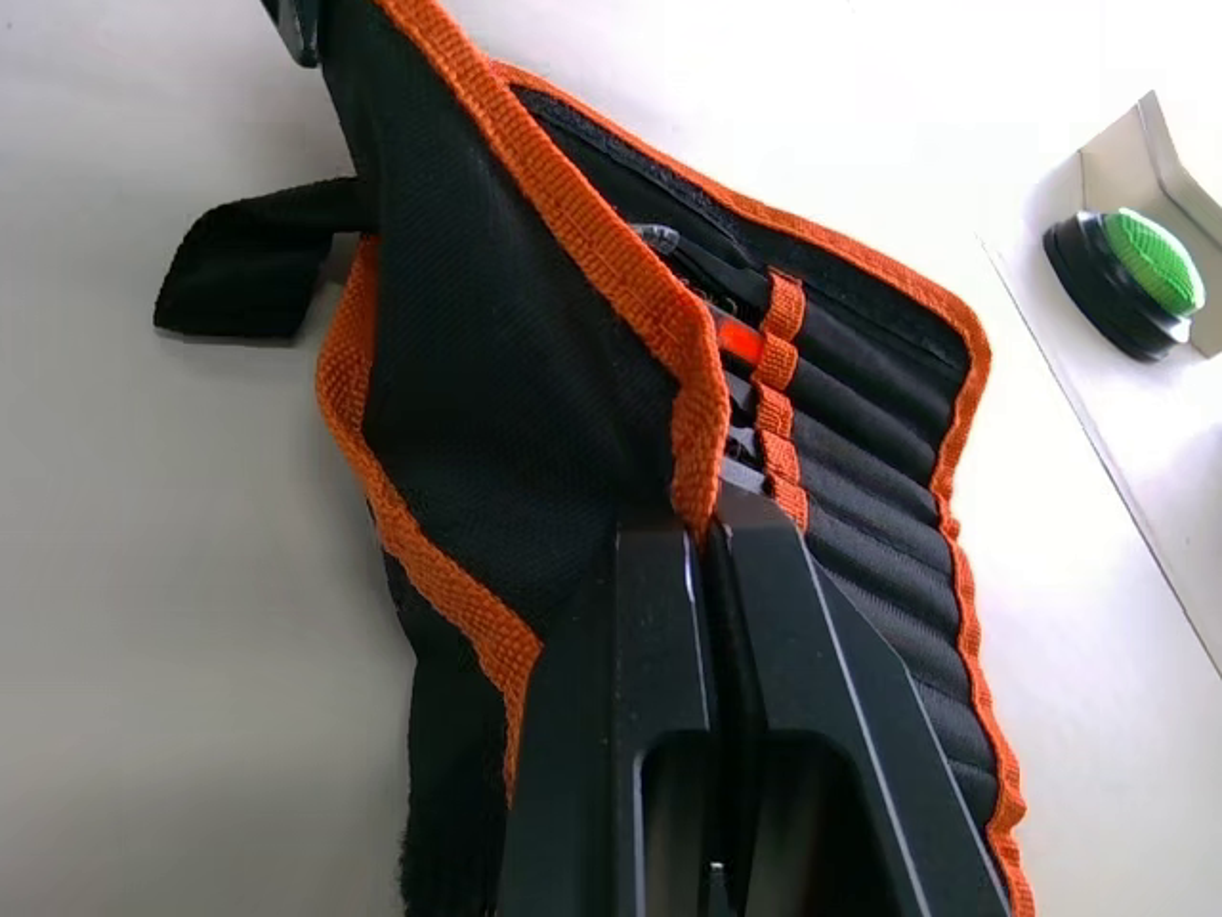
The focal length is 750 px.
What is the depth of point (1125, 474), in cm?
25.7
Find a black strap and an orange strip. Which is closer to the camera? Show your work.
Black strap: at (243, 272), depth ≈ 12.6 cm
Orange strip: at (944, 304), depth ≈ 20.4 cm
Comparison: 12.6 < 20.4
Closer: black strap
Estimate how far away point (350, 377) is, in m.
0.122
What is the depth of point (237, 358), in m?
0.123
